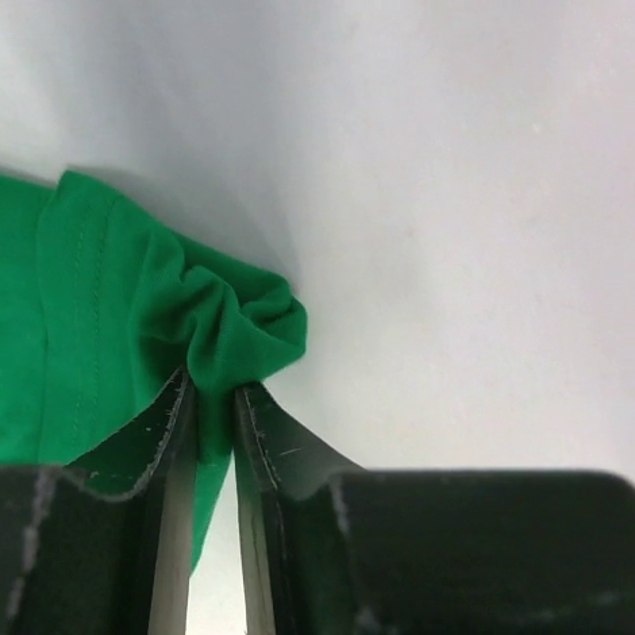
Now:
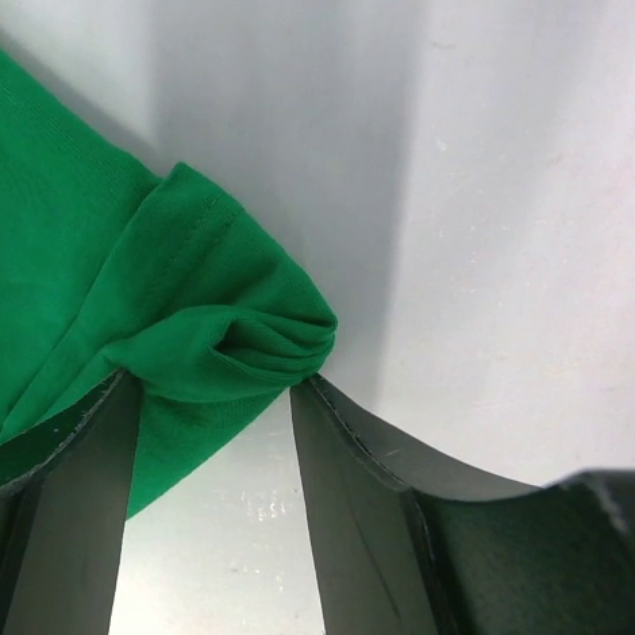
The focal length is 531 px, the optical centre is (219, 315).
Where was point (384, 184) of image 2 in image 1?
[227, 121]
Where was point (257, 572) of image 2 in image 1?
hidden
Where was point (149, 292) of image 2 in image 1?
[92, 298]
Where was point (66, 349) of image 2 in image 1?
[59, 369]
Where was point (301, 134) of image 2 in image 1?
[138, 110]
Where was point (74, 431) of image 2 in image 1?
on the gripper
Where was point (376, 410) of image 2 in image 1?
[334, 325]
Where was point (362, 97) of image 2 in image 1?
[168, 55]
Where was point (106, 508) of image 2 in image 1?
on the gripper
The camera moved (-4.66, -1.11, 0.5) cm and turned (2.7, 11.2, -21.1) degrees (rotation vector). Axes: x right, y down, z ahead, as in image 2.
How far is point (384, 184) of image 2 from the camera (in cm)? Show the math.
In image 1: (227, 121)
Lens distortion: small
Without the rotation = (227, 121) rotated by (-2.7, -11.2, 21.1) degrees = (190, 145)
Parallax in x = 190 - 384 = -194 px
Pixels from centre = 190 - 219 = -29 px
Depth = (focal length × move right - pixels from centre × move ahead) / parallax = (531 × (-4.66) - (-29) × 0.5) / (-194) = (-2474.46 - (-14.5)) / (-194) = -2459.96 / (-194) = 12.7 cm
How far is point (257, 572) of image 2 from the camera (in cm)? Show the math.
In image 1: hidden, so can't triangulate
Depth ≈ 19.5 cm
